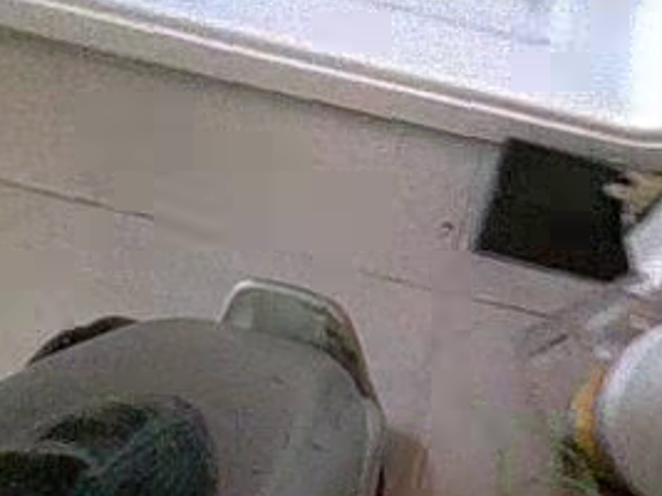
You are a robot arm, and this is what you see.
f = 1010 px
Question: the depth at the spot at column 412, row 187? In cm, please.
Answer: Approx. 59.6 cm

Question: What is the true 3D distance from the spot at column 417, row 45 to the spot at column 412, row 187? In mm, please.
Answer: Approx. 114 mm

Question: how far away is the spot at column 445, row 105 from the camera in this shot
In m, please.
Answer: Approx. 0.532 m

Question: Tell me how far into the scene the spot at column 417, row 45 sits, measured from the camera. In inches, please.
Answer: Approx. 19.7 in

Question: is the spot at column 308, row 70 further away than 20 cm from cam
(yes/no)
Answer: Yes

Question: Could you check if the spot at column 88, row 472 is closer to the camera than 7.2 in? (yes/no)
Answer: Yes

